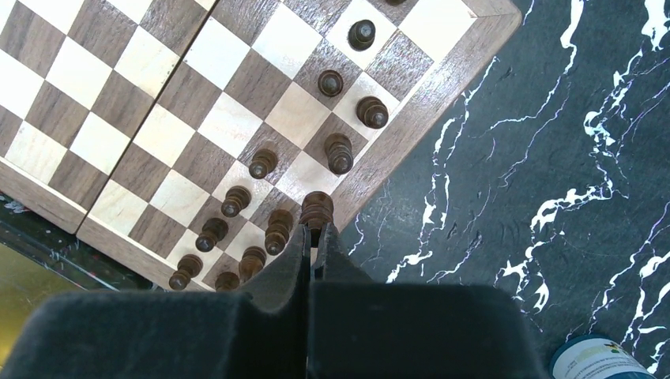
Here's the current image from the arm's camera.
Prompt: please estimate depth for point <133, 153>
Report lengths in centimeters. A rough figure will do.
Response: 22 centimeters

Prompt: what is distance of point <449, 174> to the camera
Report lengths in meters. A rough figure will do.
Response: 0.25 meters

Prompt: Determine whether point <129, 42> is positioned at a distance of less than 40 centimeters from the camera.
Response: Yep

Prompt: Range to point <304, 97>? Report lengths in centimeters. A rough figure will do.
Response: 21 centimeters

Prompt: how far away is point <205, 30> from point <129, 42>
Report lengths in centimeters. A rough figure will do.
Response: 4 centimeters

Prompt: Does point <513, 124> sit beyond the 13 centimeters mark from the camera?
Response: Yep

